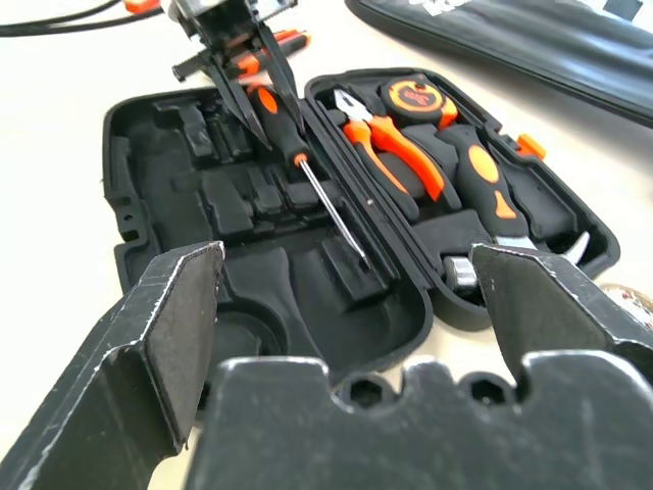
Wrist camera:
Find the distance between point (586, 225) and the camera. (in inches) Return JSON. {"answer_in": 10.5}
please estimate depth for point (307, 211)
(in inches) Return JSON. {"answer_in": 9.9}
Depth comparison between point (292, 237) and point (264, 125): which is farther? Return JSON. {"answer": "point (264, 125)"}
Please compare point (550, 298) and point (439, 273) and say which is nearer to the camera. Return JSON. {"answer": "point (550, 298)"}
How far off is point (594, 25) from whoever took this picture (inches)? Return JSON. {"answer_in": 16.7}
